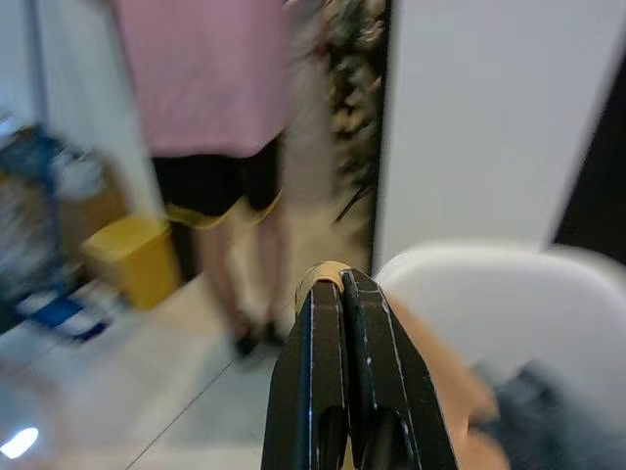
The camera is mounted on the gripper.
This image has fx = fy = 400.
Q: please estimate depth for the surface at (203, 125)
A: 34.4 in
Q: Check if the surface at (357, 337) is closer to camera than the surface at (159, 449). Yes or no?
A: yes
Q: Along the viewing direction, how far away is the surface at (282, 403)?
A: 2.7 in
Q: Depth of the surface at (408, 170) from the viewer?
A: 32.3 in
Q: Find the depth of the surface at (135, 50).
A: 33.0 in
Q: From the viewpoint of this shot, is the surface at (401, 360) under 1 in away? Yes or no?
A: no
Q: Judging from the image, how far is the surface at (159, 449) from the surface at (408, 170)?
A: 35.8 in
